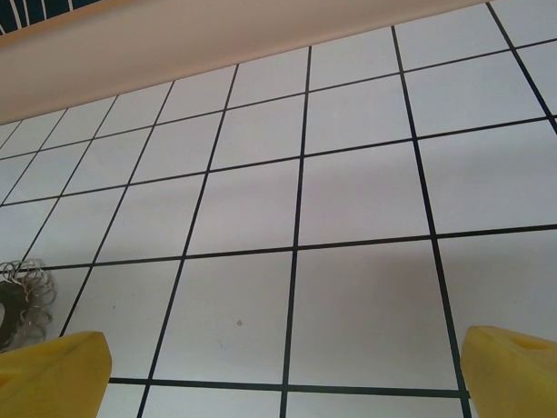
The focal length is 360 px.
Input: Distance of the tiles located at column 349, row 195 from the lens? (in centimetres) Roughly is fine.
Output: 29 centimetres
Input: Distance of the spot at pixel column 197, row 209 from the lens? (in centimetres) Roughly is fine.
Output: 34 centimetres
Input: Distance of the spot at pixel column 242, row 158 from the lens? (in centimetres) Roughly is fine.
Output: 36 centimetres
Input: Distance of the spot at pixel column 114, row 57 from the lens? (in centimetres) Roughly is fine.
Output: 53 centimetres
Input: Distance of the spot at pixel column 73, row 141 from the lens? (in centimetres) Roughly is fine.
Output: 50 centimetres
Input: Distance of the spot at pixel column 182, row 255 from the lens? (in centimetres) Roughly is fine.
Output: 31 centimetres
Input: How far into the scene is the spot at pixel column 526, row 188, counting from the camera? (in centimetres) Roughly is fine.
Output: 25 centimetres
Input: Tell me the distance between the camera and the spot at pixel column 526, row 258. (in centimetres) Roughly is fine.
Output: 22 centimetres
